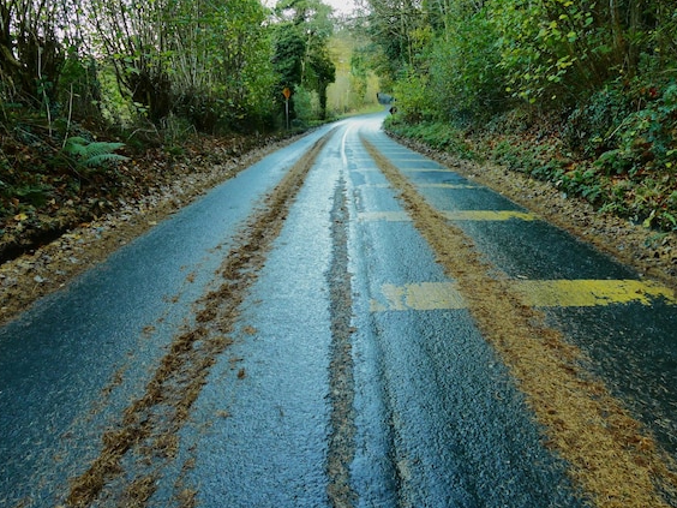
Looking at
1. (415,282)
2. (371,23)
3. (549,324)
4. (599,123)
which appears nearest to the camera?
(549,324)

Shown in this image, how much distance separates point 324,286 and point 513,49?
5954mm

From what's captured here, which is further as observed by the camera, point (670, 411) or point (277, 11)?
point (277, 11)

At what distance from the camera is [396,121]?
26768mm

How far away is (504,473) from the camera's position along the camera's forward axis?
152cm

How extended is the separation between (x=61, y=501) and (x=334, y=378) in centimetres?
116

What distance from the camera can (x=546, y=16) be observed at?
646cm

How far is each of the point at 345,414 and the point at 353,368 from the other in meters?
0.36

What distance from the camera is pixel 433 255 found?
376cm

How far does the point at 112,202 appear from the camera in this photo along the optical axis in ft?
17.8

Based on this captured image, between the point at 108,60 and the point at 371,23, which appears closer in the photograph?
the point at 108,60

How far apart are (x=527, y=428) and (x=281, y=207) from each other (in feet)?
14.5

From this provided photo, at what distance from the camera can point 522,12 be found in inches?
245

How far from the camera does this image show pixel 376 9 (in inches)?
886

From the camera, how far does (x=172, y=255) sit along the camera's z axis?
3.88m

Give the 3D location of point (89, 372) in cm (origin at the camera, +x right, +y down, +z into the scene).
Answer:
(-128, 61, 215)

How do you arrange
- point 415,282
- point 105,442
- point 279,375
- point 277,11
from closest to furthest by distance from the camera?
1. point 105,442
2. point 279,375
3. point 415,282
4. point 277,11

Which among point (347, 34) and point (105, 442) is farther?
point (347, 34)

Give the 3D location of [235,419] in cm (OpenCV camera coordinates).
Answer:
(-44, 71, 180)

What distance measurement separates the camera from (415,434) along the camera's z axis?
5.64ft

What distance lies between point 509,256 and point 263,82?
15710mm

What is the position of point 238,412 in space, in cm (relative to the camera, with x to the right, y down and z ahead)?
(-44, 70, 184)

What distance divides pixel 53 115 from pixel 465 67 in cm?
1044
